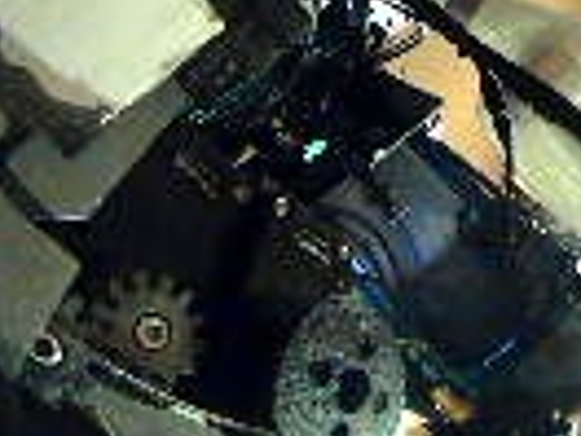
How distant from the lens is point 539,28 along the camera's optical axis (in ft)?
0.799

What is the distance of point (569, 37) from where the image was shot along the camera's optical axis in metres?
0.224

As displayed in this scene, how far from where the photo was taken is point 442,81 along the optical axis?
2188 mm

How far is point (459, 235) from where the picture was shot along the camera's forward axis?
80.7cm

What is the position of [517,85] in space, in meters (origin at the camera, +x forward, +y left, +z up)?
(0.242, -0.191, 0.086)

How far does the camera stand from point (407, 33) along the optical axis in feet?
1.535

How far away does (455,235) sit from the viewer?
80.9 centimetres

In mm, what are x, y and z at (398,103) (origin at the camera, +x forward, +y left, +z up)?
(469, -155, 154)

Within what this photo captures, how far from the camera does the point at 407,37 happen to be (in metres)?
0.479

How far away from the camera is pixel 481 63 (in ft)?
0.787

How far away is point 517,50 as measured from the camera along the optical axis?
26.2 centimetres

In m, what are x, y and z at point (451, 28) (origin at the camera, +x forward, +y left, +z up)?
(0.242, -0.141, 0.147)
